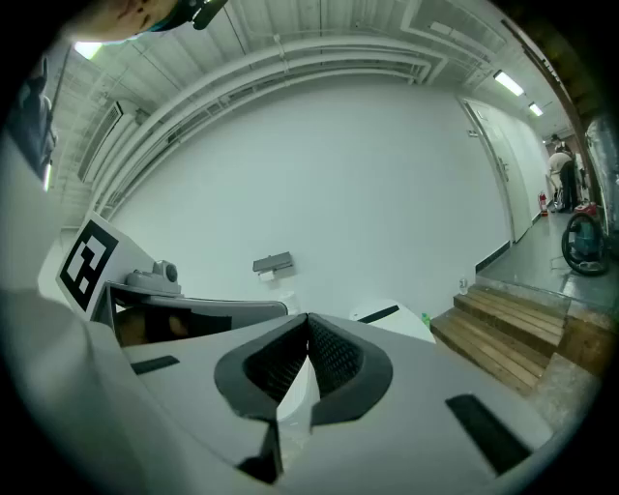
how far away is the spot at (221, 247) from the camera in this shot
111.0 centimeters
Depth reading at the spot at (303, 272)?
107.4 centimeters
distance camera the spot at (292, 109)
103.9 centimeters
